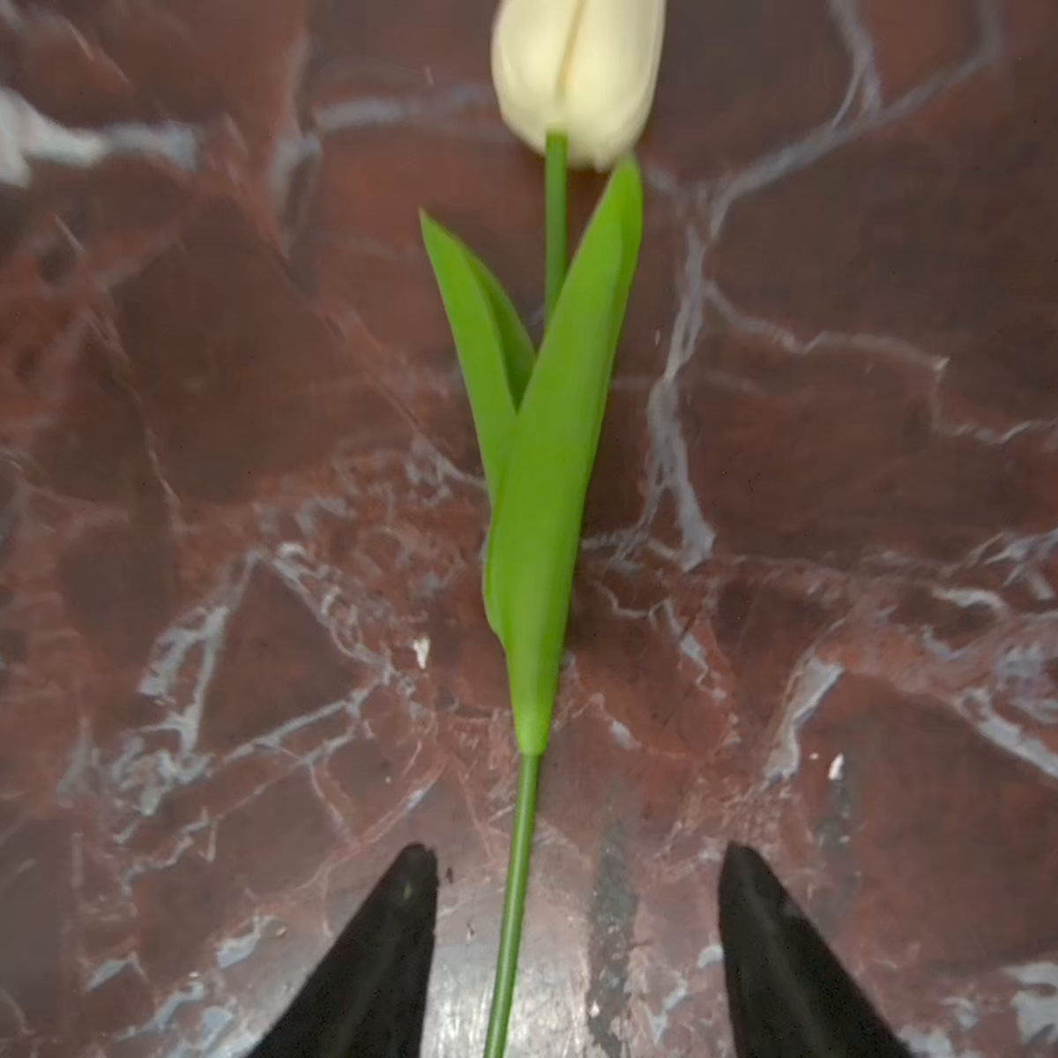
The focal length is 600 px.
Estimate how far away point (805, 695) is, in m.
0.14
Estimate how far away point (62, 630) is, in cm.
15.3
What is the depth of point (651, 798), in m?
0.14
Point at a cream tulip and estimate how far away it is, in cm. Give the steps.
Location: (577, 73)
Edge pixels: (494, 85), (655, 85)
Span in pixels = 655 - 494 = 161 px
True span ≈ 3.6 cm
Depth = focal length * true span / span in pixels = 600 * 3.6 / 161 = 13.4 cm
